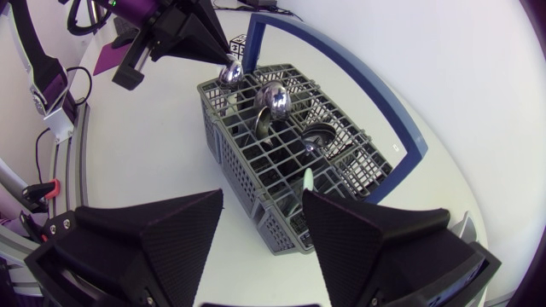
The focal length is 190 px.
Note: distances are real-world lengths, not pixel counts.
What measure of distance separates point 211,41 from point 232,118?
0.271 ft

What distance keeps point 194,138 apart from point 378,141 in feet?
1.252

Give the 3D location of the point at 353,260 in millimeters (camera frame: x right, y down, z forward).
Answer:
(34, 45, 59)

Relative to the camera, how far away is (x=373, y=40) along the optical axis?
56.0 centimetres

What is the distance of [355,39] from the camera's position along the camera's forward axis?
62.1 cm

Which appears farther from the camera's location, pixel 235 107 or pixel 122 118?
pixel 122 118

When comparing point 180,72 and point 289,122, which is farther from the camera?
point 180,72

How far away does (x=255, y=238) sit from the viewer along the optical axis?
240 millimetres

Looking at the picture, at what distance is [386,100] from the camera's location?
0.101m

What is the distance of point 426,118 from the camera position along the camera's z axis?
1.606ft

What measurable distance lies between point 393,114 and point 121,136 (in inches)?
15.80

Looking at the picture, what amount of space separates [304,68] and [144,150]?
1.458ft

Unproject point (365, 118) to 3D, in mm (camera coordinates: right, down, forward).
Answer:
(243, -62, 424)

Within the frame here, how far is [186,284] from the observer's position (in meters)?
0.065

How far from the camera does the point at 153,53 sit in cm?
14.6

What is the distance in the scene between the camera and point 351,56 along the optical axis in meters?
0.118

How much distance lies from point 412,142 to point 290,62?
478 millimetres

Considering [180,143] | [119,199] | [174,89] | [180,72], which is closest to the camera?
[119,199]

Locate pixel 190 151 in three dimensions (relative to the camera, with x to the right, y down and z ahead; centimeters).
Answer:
(-12.2, 1.3, 30.3)

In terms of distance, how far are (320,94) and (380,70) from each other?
53.4 centimetres

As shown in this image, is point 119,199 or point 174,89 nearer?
point 119,199

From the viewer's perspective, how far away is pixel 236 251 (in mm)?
225

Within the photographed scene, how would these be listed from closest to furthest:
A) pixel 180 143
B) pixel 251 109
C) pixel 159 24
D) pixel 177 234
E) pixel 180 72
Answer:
pixel 177 234 < pixel 159 24 < pixel 251 109 < pixel 180 143 < pixel 180 72
